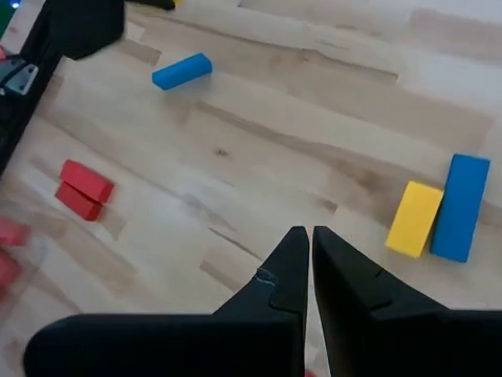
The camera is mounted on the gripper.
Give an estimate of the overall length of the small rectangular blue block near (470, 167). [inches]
3.5 in.
